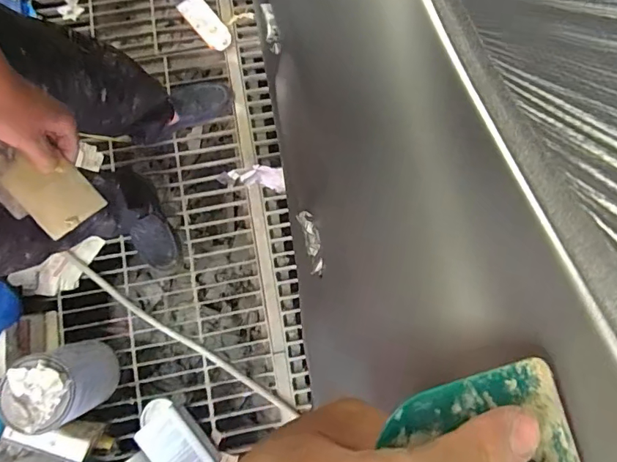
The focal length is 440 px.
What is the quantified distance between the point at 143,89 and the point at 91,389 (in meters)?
0.712

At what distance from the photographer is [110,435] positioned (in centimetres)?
115.4

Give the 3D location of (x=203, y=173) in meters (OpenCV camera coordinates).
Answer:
(-0.286, -0.165, 1.263)

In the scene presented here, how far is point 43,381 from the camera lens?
1003mm

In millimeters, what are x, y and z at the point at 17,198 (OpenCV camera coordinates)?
(-345, -41, 572)

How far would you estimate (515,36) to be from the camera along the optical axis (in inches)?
5.94

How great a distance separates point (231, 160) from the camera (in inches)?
49.62

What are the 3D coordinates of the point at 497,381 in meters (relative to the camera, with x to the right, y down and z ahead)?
(0.066, 0.052, 0.152)

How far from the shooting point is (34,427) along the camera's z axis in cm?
100.5

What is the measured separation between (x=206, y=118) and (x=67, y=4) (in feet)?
1.701

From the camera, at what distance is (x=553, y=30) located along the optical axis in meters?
0.135

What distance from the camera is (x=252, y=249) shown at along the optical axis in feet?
4.076

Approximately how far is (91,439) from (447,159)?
47.32 inches

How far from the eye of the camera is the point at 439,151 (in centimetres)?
21.8

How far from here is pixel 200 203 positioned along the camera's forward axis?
49.64 inches

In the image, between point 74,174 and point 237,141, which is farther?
point 237,141

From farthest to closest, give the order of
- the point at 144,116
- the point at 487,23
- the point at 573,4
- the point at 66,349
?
the point at 66,349
the point at 144,116
the point at 487,23
the point at 573,4

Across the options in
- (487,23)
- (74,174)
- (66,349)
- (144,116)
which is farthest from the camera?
(66,349)

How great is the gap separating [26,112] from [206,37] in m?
0.842

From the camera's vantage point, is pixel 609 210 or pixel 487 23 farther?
pixel 487 23

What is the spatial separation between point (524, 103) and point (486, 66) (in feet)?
0.081

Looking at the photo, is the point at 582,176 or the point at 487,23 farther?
the point at 487,23

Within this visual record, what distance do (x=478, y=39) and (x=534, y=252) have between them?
0.291 ft
